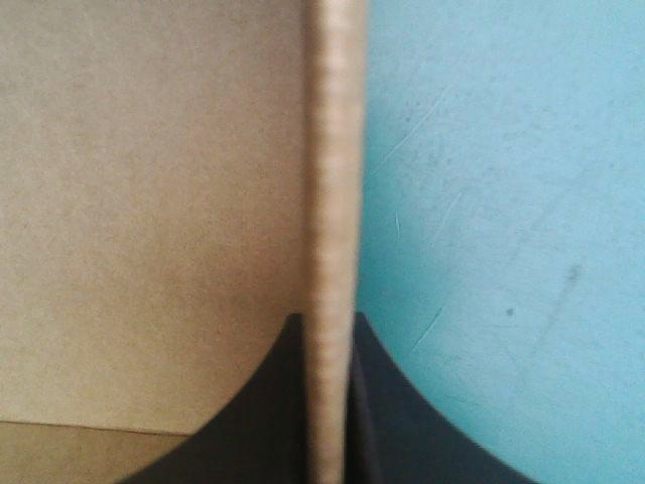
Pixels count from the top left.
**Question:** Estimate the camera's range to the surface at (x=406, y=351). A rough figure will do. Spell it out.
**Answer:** two hundred seventy-three millimetres

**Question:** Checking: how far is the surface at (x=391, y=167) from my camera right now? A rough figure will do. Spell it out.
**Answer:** two hundred seventy millimetres

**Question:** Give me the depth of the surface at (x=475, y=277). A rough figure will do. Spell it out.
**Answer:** two hundred sixty-seven millimetres

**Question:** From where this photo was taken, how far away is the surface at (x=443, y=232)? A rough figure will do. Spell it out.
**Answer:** two hundred sixty-eight millimetres

